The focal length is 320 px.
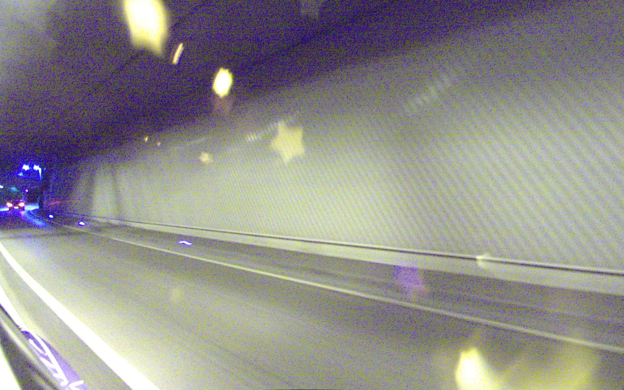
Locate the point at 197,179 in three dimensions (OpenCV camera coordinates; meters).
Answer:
(-3.59, -0.45, 10.63)

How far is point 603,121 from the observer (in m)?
4.05

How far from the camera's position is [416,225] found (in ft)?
18.6

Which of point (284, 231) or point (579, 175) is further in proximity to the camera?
point (284, 231)

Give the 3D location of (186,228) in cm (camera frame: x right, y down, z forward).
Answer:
(-423, 117, 1133)

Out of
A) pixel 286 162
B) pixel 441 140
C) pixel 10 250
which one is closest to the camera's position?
pixel 441 140

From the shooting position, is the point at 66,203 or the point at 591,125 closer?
the point at 591,125

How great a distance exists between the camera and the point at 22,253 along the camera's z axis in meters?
8.42

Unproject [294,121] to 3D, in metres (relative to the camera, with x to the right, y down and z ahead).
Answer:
(-0.30, -1.63, 7.46)

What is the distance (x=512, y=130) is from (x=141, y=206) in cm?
1375

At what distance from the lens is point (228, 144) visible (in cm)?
931

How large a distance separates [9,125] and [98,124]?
404 centimetres

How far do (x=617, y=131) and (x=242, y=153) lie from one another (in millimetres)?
7459

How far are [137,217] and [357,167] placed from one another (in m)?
11.9

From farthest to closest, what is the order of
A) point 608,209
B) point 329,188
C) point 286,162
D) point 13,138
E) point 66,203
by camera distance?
point 66,203 → point 13,138 → point 286,162 → point 329,188 → point 608,209

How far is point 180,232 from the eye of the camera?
35.2ft

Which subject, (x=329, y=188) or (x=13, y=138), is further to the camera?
(x=13, y=138)

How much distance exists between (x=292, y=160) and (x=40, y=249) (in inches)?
298

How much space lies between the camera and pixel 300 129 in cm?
738

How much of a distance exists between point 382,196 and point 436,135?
143 cm

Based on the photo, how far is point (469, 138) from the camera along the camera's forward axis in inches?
199

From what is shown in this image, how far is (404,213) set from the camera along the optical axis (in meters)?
5.81

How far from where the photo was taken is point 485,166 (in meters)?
4.94
